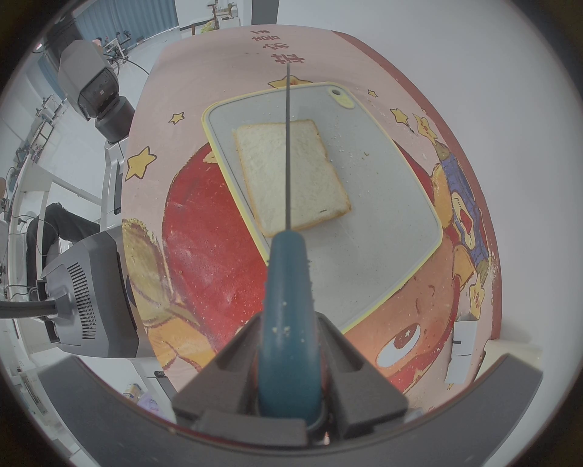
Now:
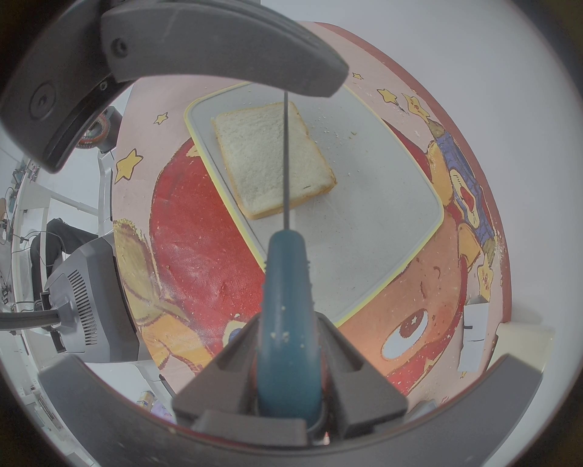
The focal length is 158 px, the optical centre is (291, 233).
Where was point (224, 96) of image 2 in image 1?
[243, 103]
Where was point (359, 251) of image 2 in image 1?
[364, 268]
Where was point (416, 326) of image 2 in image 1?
[409, 339]
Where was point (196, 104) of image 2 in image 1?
[214, 108]
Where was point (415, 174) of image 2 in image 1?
[419, 197]
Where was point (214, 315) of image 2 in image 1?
[225, 321]
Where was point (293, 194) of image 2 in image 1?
[309, 217]
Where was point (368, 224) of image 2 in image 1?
[373, 243]
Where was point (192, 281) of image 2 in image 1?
[205, 287]
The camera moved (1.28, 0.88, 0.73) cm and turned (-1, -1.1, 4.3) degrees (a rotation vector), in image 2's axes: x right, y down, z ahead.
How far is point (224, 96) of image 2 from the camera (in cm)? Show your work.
Match in image 1: (243, 103)
Lens distortion: too large to triangulate
Depth ~ 13.3 cm
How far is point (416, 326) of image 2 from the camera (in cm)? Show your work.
Match in image 1: (409, 339)
Lens distortion: too large to triangulate
Depth ~ 11.2 cm
